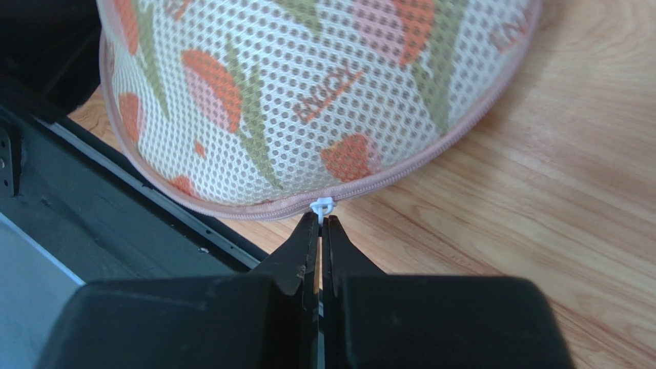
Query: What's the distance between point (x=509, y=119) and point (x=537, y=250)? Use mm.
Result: Approx. 58 millimetres.
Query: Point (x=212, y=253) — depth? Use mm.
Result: Approx. 227 millimetres.
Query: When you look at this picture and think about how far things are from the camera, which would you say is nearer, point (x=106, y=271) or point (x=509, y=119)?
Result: Point (x=509, y=119).
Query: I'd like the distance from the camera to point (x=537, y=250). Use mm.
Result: Approx. 141 millimetres.
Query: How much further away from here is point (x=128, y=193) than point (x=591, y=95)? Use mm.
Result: Approx. 129 millimetres.
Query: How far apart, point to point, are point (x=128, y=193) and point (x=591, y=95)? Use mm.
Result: Approx. 279 millimetres.
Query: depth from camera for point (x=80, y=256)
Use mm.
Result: Approx. 294 millimetres.
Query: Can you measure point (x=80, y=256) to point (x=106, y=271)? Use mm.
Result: Approx. 35 millimetres.
